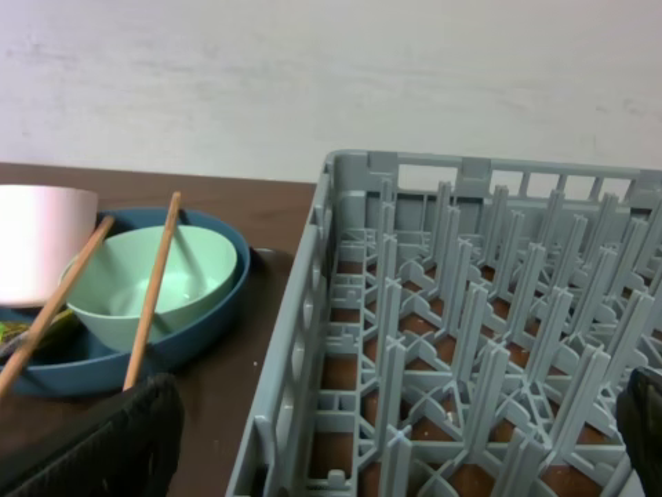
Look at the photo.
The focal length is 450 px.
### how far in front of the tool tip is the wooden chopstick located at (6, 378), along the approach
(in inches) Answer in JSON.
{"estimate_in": 4.2}

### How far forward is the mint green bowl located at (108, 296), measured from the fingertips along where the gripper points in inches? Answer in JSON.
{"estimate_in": 8.9}

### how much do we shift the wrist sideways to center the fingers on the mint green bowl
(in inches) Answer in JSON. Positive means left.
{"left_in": 8.8}

